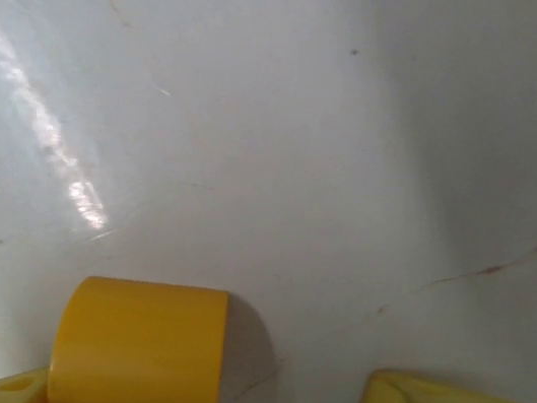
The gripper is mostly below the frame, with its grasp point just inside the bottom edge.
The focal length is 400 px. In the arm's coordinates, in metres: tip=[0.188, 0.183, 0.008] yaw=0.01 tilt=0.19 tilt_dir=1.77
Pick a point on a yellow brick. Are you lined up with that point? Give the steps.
Yellow brick: at (142, 355)
Going straight down, the gripper lands at: (227, 386)
Gap right in the picture: about -0.015 m
Gap up in the picture: about 0.018 m
Picture right, in the arm's axes = (cos(yaw), sin(yaw)) = (cos(0.01), sin(0.01)) = (1.000, 0.010)
Picture up, in the arm's axes = (-sin(yaw), cos(yaw)) = (-0.010, 1.000)
Move = gap right * picture right + gap up * picture up = -0.015 * (1.000, 0.010) + 0.018 * (-0.010, 1.000) = (-0.015, 0.018) m
Target = tip + move = (0.188, 0.183) + (-0.015, 0.018) = (0.173, 0.201) m
Length of the move = sqrt((-0.015)^2 + 0.018^2) = 0.023 m
Lined up (within 0.02 m)? 0.023 >= 0.02, so no
